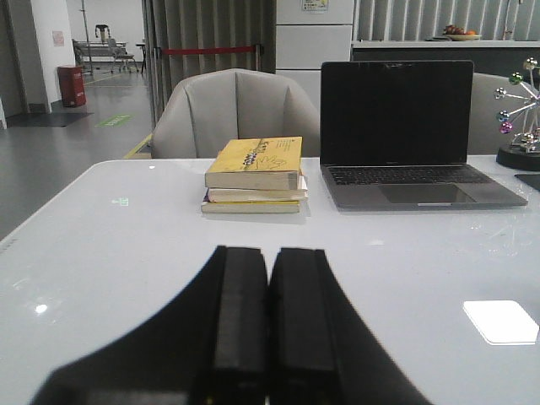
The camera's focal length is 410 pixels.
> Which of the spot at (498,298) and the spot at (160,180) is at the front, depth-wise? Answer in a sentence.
It looks like the spot at (498,298) is nearer.
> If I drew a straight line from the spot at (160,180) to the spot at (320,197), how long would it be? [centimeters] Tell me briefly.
About 31.1 cm, straight-line.
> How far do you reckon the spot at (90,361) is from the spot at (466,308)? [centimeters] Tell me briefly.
Around 43.6 cm, point to point.
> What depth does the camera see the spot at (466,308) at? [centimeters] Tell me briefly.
About 42.3 cm.
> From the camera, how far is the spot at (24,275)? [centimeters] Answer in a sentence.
The spot at (24,275) sits about 48.6 cm away.
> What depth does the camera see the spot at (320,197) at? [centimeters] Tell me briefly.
Approximately 70.9 cm.
